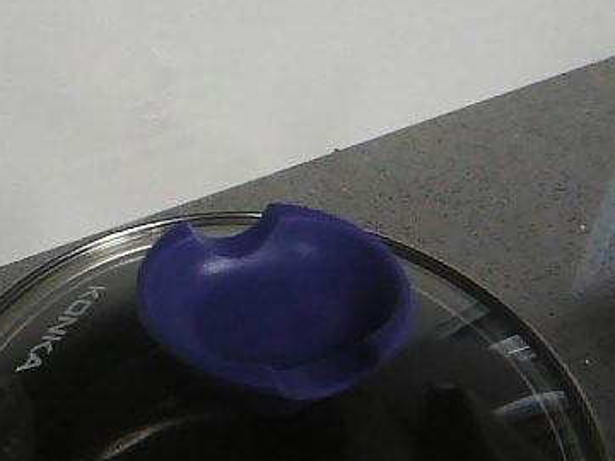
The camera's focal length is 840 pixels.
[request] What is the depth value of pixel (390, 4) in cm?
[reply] 54.5 cm
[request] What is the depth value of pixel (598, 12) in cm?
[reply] 70.4 cm
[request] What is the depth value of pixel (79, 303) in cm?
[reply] 23.7 cm
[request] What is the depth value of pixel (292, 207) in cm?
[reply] 21.0 cm
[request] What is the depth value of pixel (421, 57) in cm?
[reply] 59.6 cm
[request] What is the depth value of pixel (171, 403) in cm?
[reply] 21.7 cm
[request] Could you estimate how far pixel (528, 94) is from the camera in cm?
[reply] 68.9 cm
